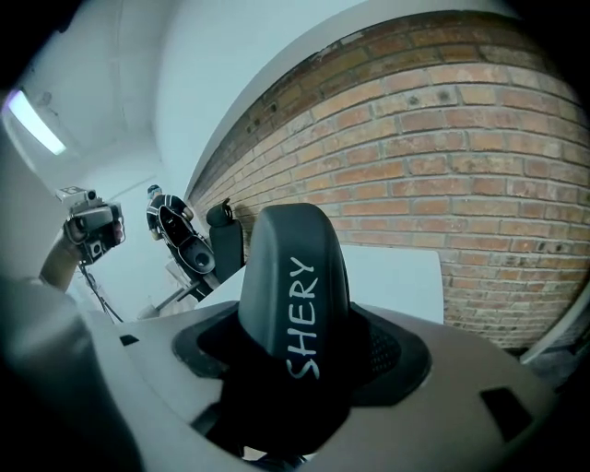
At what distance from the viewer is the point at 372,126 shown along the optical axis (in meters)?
0.308

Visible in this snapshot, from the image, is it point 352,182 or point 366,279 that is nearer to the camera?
point 366,279

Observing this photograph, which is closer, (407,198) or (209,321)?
(209,321)

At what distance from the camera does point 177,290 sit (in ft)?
4.899

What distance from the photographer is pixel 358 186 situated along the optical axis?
43.2 centimetres

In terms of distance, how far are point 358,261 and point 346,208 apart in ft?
0.653

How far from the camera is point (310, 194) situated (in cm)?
57.3

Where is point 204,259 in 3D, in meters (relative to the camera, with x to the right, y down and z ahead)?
(-1.078, 0.276, 1.460)

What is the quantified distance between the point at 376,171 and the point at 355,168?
0.069 meters

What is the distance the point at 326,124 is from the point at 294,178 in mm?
251

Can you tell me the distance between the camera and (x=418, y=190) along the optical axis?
0.317 metres

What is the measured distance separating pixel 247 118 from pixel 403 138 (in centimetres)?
66.0

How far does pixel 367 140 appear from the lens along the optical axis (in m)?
0.339

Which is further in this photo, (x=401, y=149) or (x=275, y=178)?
(x=275, y=178)

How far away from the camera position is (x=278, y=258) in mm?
95

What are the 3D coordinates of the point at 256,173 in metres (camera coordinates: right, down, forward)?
(-0.213, -0.338, 0.706)

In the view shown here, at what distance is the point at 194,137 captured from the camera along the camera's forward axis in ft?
2.163

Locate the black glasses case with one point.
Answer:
(293, 276)
